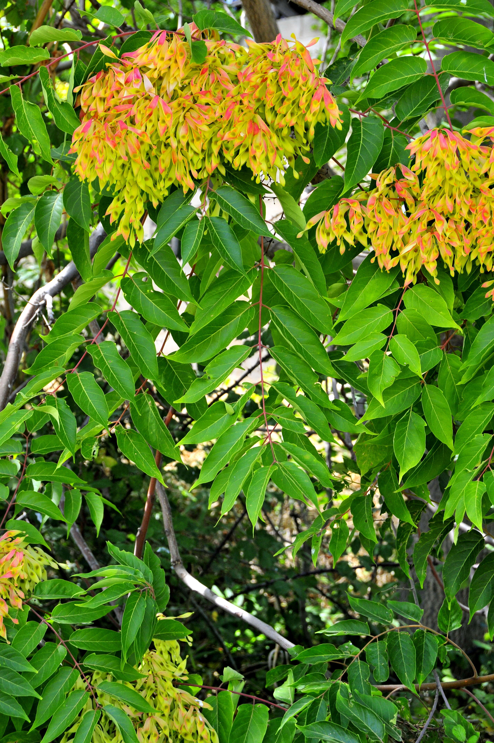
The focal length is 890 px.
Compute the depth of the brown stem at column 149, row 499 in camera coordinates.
I'd estimate 1.203 m.
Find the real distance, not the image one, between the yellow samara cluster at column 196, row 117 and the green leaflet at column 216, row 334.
Straight line: 0.214 m.
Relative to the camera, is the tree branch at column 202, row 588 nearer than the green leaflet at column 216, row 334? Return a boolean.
false
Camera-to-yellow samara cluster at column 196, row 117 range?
I'd estimate 0.834 m.
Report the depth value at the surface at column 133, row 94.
The surface at column 133, row 94 sits about 0.836 m away.
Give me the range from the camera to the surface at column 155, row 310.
It's 0.920 m away.
